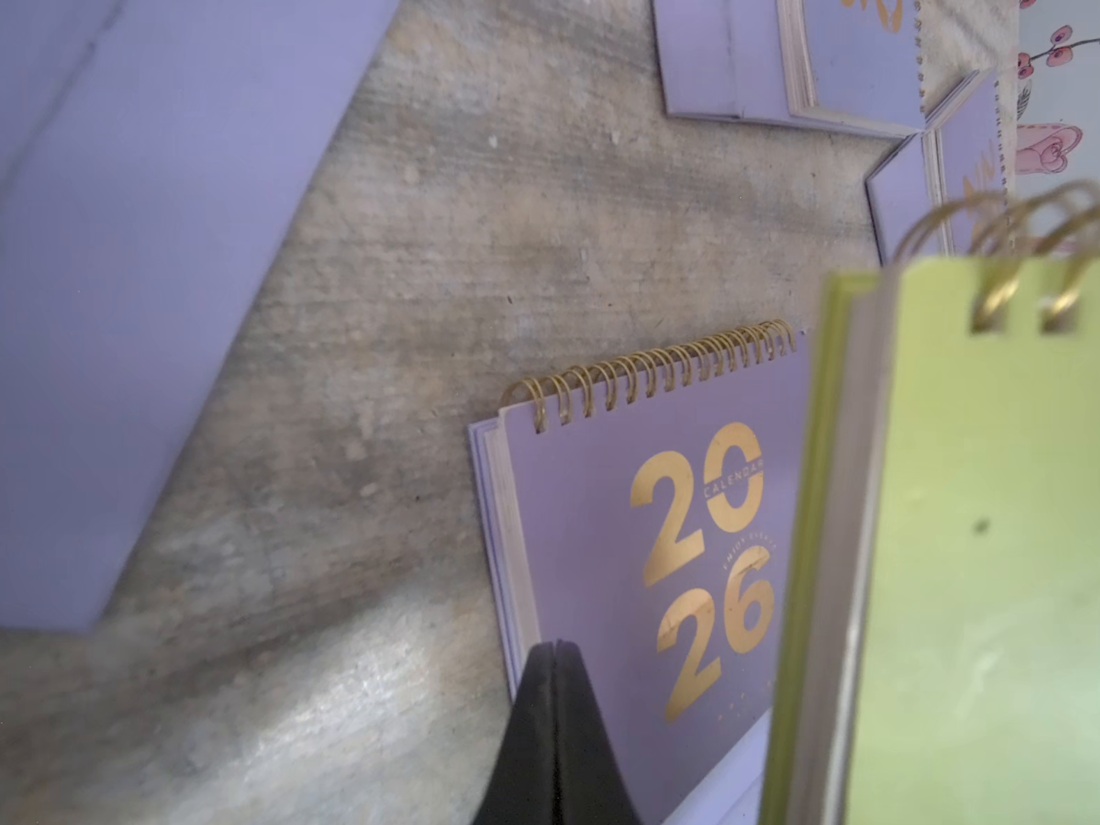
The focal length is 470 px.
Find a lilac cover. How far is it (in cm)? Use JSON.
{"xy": [579, 463], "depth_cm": 12.7}
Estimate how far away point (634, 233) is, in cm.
15.5
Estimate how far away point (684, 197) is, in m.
0.169
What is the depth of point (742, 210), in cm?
19.0
